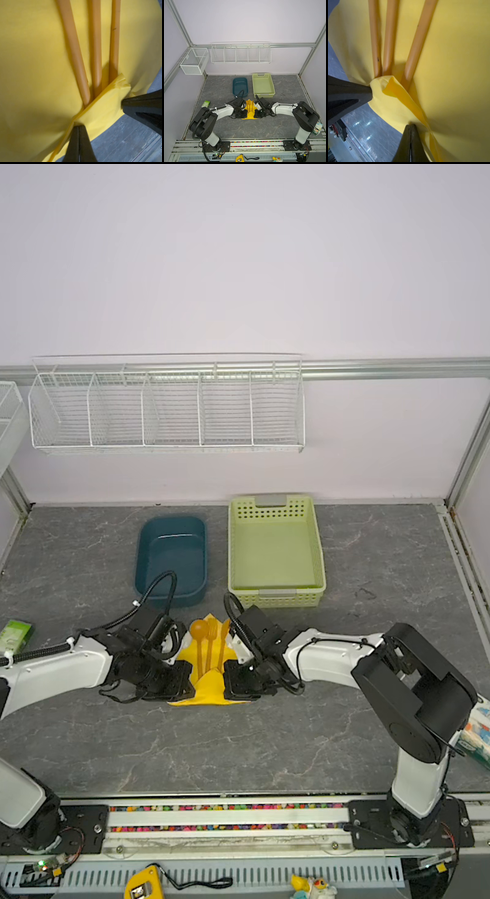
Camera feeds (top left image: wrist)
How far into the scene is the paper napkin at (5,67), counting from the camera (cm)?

5.3 cm

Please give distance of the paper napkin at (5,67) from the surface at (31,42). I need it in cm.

2.1 cm

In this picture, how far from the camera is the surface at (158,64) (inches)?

5.7 in

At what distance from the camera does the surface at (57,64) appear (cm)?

6.7 cm

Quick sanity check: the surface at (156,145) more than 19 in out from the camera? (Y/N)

N

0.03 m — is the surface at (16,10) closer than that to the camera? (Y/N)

N

